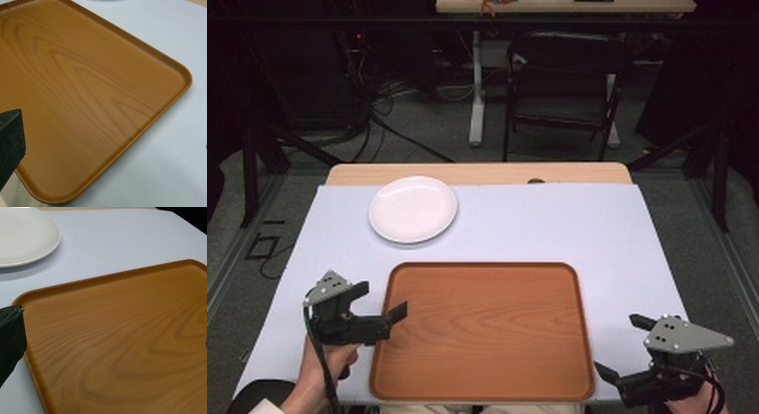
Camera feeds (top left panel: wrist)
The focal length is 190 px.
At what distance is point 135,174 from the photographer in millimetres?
201

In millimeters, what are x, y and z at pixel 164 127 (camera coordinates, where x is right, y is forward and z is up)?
(77, 238, -30)

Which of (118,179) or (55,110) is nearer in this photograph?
(118,179)

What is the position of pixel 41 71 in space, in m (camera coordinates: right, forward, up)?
(-0.095, 0.280, 0.048)

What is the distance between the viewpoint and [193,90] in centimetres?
27.9

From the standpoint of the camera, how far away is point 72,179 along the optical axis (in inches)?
7.53

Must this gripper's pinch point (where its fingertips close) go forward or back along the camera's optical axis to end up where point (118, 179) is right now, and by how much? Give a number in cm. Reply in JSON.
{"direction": "forward", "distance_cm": 8.4}

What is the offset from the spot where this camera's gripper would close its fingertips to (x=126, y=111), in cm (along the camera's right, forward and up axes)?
(2.4, 13.3, -0.2)

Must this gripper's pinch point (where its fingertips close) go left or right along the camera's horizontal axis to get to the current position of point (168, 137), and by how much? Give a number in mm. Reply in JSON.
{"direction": "right", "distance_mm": 73}

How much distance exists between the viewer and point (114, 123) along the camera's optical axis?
23.4 cm

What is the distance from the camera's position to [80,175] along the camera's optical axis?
0.194m

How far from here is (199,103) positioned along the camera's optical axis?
264 mm

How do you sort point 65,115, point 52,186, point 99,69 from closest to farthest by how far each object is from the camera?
1. point 52,186
2. point 65,115
3. point 99,69

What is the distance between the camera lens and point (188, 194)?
0.191 meters

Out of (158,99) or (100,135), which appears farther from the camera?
(158,99)

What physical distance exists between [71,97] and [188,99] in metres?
0.165

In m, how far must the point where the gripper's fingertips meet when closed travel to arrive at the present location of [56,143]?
0.123

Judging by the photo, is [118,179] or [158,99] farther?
[158,99]

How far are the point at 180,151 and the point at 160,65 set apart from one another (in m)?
0.142

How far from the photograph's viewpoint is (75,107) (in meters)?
0.245

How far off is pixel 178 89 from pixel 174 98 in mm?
22

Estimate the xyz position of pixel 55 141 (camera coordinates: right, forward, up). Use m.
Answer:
(-0.055, 0.215, -0.044)

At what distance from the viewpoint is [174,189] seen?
0.193 m

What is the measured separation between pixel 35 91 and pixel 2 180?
198mm

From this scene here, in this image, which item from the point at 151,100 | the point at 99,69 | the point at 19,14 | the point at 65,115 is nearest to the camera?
the point at 65,115

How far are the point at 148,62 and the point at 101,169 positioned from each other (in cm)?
18.9

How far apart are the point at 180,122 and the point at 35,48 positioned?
25.5 cm
